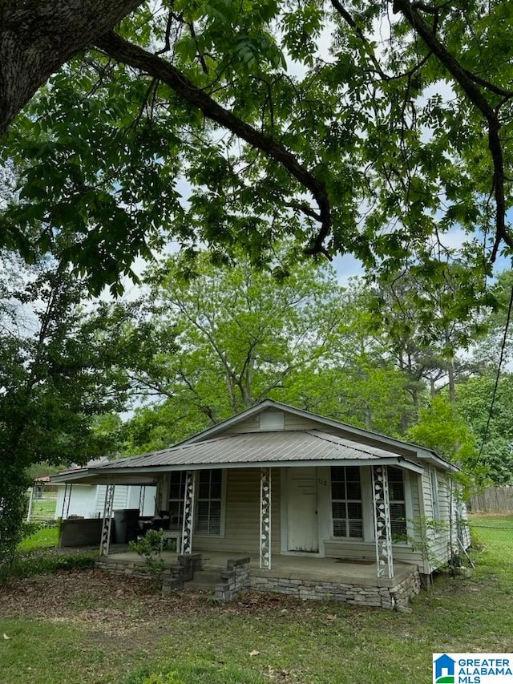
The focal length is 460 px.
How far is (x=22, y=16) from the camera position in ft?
5.58

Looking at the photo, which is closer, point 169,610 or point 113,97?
point 113,97

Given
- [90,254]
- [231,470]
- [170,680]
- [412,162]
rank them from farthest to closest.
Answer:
1. [231,470]
2. [412,162]
3. [170,680]
4. [90,254]

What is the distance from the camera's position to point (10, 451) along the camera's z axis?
9.30 m

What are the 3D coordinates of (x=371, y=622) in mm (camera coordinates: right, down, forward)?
(1704, 4155, 6809)

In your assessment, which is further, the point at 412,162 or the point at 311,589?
the point at 311,589

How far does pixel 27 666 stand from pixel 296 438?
23.2 feet

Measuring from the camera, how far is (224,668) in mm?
4789

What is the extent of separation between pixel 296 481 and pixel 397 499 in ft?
7.81

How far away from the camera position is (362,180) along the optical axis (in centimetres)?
569

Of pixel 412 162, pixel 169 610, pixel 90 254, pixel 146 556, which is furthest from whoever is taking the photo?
pixel 146 556

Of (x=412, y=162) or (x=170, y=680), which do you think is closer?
(x=170, y=680)

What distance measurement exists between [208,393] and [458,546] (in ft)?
35.4

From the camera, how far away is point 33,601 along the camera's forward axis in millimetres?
7926

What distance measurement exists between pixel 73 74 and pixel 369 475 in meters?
9.46

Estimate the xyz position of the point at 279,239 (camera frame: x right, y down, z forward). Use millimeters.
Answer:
(331, -1487, 6664)

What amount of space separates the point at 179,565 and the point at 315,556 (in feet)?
11.0

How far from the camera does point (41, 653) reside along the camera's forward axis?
17.5 feet

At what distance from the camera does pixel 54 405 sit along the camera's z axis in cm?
911

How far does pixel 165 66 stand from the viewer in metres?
3.18

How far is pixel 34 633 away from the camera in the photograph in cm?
611

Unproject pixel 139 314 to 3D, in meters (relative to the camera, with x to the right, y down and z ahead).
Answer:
(-3.16, -0.73, 12.35)

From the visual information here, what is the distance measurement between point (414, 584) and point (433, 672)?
4468 millimetres
